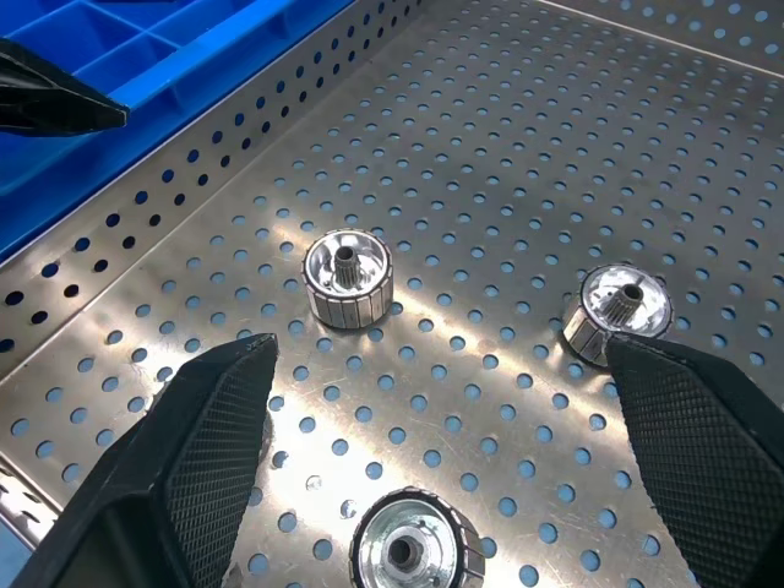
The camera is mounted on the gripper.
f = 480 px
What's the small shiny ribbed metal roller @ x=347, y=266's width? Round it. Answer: About 4 cm
